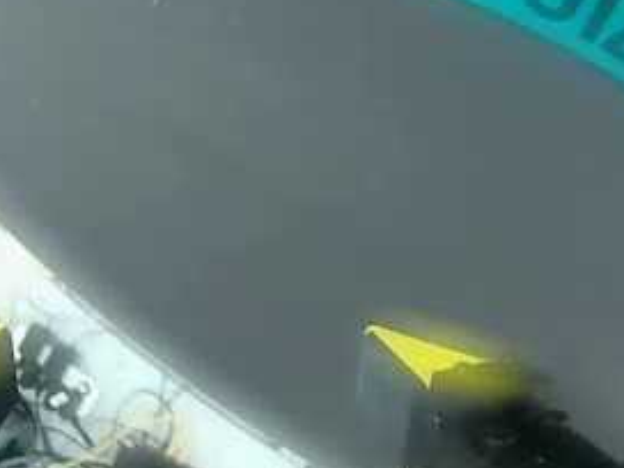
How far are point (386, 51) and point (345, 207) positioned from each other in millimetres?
140

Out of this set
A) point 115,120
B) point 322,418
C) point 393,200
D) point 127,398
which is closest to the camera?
point 322,418

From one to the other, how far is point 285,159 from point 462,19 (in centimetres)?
20.5

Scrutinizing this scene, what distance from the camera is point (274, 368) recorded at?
34.9cm

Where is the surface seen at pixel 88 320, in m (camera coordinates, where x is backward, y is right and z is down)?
(-1.023, -0.502, 0.212)

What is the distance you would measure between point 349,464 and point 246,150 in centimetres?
25.8

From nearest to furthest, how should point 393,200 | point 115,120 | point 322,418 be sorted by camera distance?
point 322,418 < point 393,200 < point 115,120

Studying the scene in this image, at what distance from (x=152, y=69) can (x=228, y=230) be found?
0.554 ft

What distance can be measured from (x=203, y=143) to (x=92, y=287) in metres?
0.152

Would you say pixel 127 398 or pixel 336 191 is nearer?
pixel 336 191

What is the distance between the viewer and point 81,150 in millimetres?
396

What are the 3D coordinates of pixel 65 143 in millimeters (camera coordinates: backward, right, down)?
(-398, -225, -81)

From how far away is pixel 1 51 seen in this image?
0.430 metres

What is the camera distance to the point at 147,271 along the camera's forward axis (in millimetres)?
370

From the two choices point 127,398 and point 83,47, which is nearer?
point 83,47

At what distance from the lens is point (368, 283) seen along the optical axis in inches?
13.99

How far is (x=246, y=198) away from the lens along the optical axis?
0.374 metres

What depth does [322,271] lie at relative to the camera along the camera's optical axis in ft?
1.178

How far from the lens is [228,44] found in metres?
0.403

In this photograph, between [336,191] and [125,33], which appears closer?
[336,191]

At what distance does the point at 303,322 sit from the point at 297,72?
203 millimetres

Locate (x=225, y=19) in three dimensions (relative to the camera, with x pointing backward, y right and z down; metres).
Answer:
(-0.408, -0.074, -0.196)

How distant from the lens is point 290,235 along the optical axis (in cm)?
36.7
